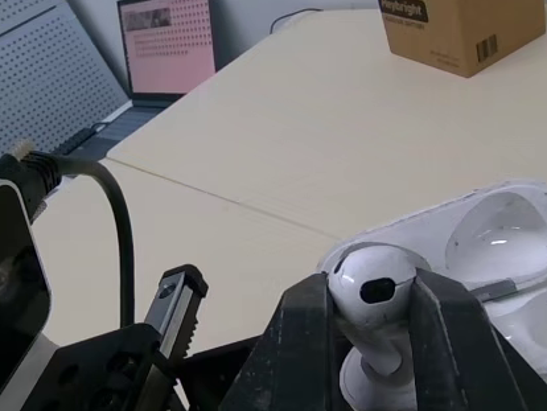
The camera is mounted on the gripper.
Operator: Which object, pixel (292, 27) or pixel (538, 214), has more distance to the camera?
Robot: pixel (292, 27)
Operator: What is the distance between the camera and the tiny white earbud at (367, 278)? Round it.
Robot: 0.09 m
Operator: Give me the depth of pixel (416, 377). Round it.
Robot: 0.08 m
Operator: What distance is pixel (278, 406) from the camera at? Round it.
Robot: 0.06 m
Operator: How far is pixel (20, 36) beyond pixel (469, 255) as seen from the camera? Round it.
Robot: 1.17 m
